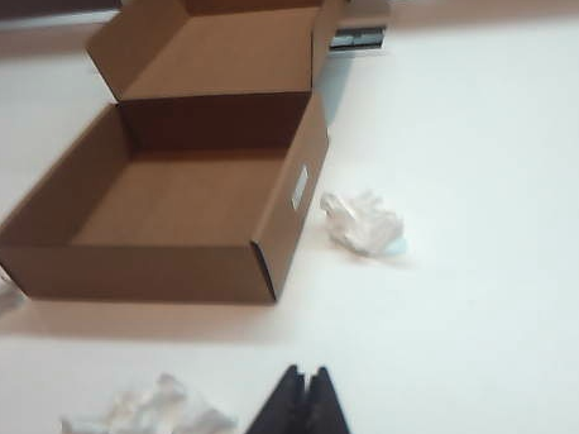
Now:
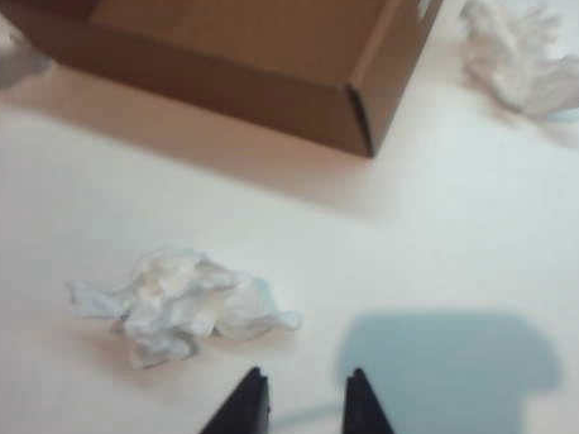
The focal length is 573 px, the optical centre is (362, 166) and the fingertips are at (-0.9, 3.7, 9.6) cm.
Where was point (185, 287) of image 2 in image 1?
[150, 398]
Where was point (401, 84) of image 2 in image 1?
[289, 252]
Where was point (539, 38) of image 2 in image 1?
[369, 209]
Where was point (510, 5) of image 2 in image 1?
[347, 192]
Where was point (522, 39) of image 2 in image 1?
[359, 210]
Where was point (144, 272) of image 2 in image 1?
[117, 404]
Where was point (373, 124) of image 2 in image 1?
[273, 274]
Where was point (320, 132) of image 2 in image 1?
[237, 292]
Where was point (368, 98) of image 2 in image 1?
[266, 253]
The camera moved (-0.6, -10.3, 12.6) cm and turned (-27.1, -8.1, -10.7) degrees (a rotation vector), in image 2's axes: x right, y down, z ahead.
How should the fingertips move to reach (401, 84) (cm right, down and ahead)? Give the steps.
In image 1: (289, 252)
Lens distortion: small
Corrected for the turn = (289, 252) rotated by (27.1, 8.1, 10.7) degrees = (381, -33)
Shift in y = -33 - 84 = -117 px
Pixels from centre = -33 - 166 = -199 px
Depth = (focal length × move down - pixels from centre × move ahead) / shift = (573 × (-10.3) - (-199) × 12.6) / (-117) = (-5901.9 - (-2507.4)) / (-117) = -3394.5 / (-117) = 29.0 cm
Right of the camera = (x - centre x) × depth / focal length = (401 - 362) × 29.0 / 573 = 2.0 cm
Down from the camera = (y - centre y) × depth / focal length = (84 - 166) × 29.0 / 573 = -4.2 cm
Offset = (right, down, depth) - fingertips = (2.0, -4.2, 29.0) - (-0.9, 3.7, 9.6) = (2.9, -7.9, 19.4) cm
Between the fingers? no
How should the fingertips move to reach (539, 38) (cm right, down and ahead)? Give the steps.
In image 1: (369, 209)
Lens distortion: small
Corrected for the turn = (369, 209) rotated by (27.1, 8.1, 10.7) degrees = (474, -66)
Shift in y = -66 - 38 = -104 px
Pixels from centre = -66 - 166 = -232 px
Depth = (focal length × move down - pixels from centre × move ahead) / shift = (573 × (-10.3) - (-232) × 12.6) / (-104) = (-5901.9 - (-2923.2)) / (-104) = -2978.7 / (-104) = 28.6 cm
Right of the camera = (x - centre x) × depth / focal length = (539 - 362) × 28.6 / 573 = 8.8 cm
Down from the camera = (y - centre y) × depth / focal length = (38 - 166) × 28.6 / 573 = -6.4 cm
Offset = (right, down, depth) - fingertips = (8.8, -6.4, 28.6) - (-0.9, 3.7, 9.6) = (9.7, -10.1, 19.0) cm
Between the fingers? no
